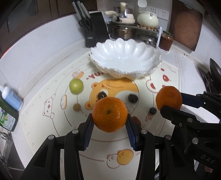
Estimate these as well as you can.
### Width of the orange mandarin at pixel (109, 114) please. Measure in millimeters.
44 millimeters.

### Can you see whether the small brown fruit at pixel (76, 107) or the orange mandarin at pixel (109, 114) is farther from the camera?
The small brown fruit.

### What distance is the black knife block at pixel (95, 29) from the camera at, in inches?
14.7 inches.

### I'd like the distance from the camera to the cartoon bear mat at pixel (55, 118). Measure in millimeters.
216 millimeters.

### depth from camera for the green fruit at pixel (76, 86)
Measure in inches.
9.3 inches.

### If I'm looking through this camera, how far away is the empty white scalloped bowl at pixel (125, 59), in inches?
14.2 inches.

